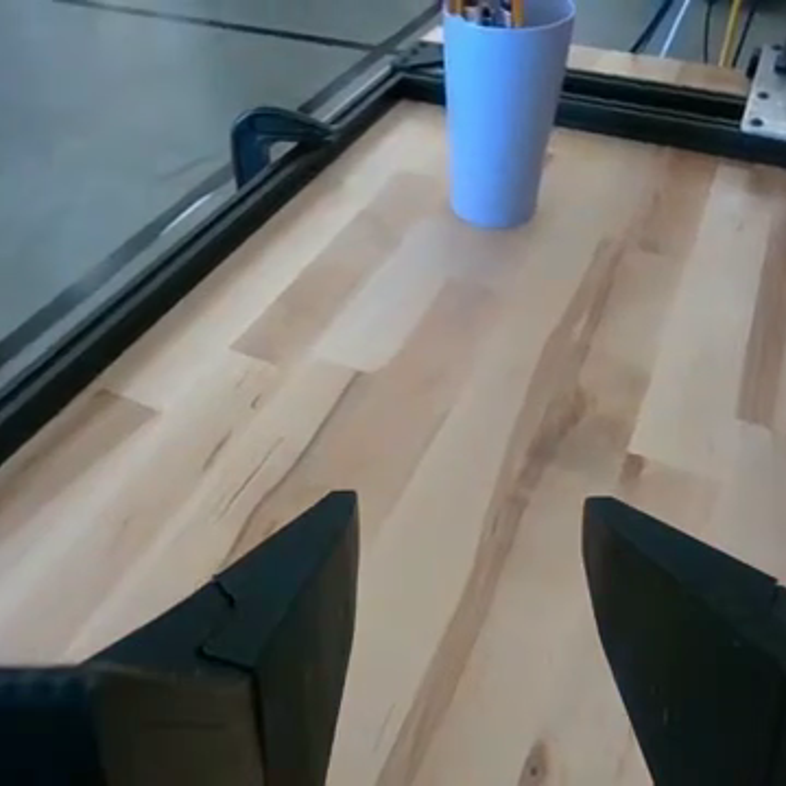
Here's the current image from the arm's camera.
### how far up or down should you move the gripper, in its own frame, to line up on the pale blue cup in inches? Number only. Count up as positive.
3.8

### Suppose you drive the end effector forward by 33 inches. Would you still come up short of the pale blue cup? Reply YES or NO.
NO.

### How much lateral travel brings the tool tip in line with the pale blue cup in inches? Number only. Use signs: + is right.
1.7

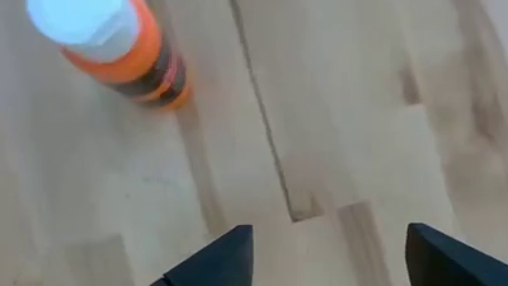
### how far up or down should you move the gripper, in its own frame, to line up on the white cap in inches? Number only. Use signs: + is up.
2.3

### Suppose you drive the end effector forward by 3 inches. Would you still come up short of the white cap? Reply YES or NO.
NO.

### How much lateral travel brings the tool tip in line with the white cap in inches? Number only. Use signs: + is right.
-2.9

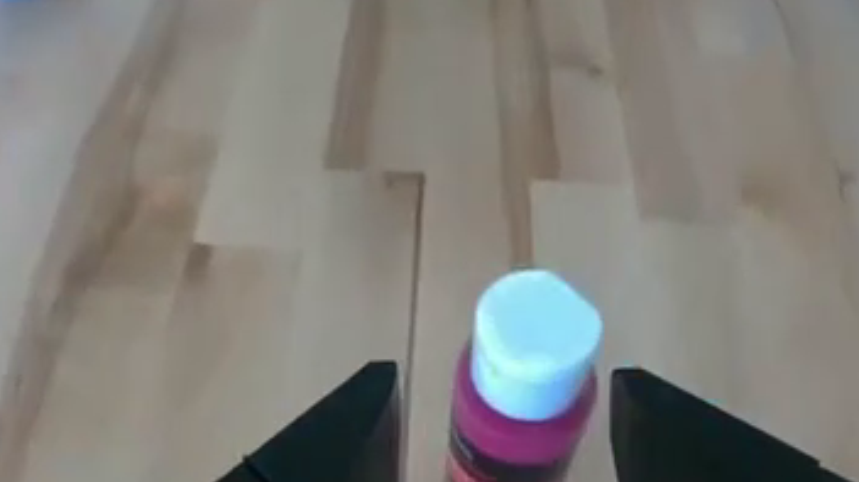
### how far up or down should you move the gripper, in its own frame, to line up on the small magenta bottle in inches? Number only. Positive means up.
-1.2

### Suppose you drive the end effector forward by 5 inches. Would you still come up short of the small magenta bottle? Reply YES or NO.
NO.

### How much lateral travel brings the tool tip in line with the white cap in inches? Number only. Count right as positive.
0.5

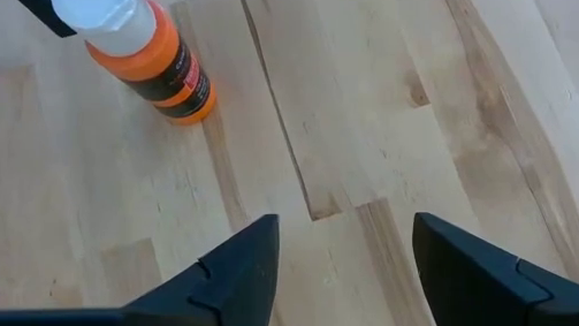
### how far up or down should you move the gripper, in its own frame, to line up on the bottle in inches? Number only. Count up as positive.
2.0

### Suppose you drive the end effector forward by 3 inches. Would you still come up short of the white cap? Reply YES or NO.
NO.

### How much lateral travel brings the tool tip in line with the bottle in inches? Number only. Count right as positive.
-3.1

